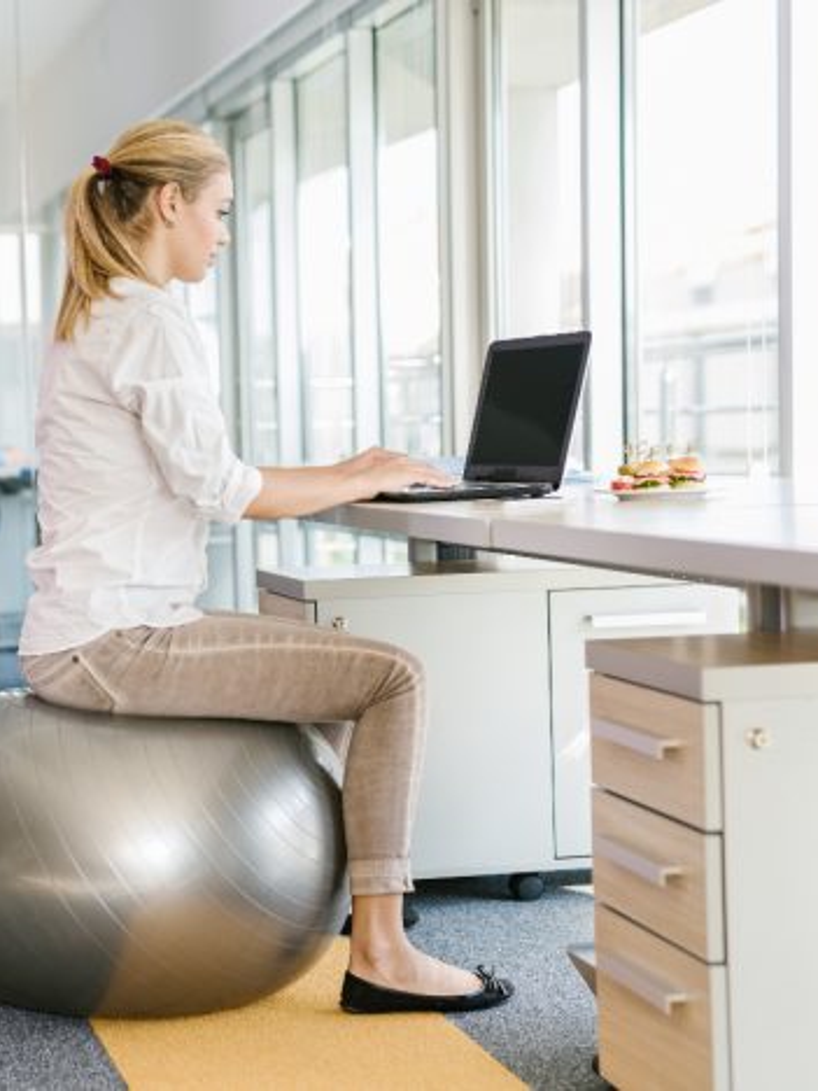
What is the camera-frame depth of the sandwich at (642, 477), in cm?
300.2
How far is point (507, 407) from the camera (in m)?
3.299
